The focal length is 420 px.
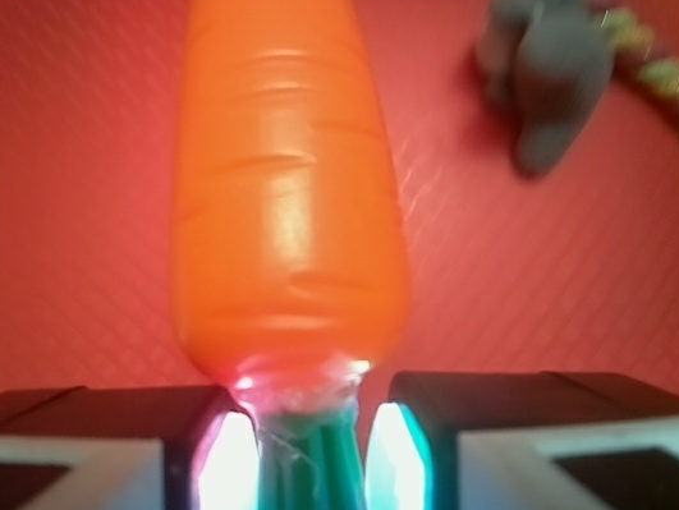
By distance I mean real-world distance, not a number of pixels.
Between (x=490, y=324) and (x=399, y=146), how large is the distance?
0.089 metres

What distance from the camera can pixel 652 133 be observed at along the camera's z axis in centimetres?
20.8

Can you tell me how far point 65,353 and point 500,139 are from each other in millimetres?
214

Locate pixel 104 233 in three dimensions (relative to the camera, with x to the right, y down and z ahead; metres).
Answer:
(-0.101, -0.010, 0.172)

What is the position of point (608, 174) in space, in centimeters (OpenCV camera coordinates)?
(12.7, -3.8, 20.3)

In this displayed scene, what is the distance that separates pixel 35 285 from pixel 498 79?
0.720 feet

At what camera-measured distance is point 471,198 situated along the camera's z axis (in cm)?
19.5

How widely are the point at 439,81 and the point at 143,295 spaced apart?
6.46 inches

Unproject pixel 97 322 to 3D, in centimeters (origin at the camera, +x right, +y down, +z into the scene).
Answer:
(-10.2, 2.9, 16.7)

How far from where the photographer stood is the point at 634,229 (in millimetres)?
203

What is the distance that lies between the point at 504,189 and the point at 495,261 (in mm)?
33

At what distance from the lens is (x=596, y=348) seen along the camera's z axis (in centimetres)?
19.5

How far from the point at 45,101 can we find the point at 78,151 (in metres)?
0.030

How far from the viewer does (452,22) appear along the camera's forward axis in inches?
7.96

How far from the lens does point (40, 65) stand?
0.577 ft

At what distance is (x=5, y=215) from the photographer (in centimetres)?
16.8

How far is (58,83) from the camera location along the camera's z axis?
0.578ft

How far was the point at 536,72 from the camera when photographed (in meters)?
0.163
